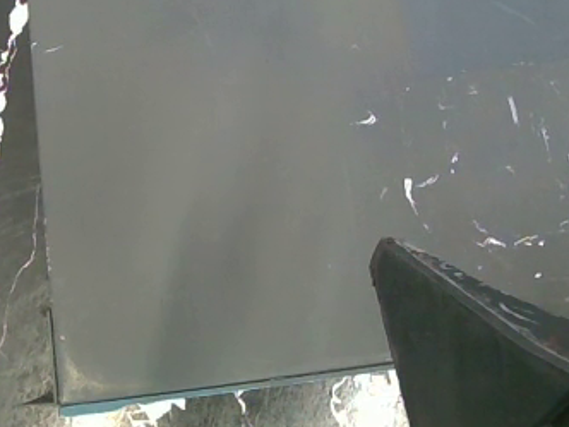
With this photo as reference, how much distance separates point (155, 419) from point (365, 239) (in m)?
0.133

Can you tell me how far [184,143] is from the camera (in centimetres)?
30.2

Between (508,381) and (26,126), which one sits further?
(26,126)

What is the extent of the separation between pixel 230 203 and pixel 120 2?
11.3 cm

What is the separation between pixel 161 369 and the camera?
284 mm

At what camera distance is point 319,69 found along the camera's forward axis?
1.026ft

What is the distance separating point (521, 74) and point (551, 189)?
0.178ft

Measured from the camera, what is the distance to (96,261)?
290mm

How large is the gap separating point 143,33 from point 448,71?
144 mm

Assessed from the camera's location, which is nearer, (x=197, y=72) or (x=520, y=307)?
(x=520, y=307)

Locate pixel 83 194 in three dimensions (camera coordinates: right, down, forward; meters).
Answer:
(-0.091, -0.008, 0.295)

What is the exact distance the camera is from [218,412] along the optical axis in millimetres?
325

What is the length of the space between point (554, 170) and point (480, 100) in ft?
0.144

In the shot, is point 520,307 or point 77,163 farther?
point 77,163

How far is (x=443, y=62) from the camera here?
12.48 inches

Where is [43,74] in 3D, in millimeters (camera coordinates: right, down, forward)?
(-114, -66, 303)

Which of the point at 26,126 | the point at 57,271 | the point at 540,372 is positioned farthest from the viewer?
the point at 26,126

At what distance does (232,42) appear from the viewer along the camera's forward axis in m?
0.312

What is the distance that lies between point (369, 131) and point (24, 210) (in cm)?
17.8

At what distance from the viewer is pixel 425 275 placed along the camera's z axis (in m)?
0.128

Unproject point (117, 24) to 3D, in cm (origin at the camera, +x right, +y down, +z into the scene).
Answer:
(-8.0, -9.1, 31.0)

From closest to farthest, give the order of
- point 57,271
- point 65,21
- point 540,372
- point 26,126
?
point 540,372, point 57,271, point 65,21, point 26,126

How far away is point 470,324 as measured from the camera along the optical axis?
4.30 inches
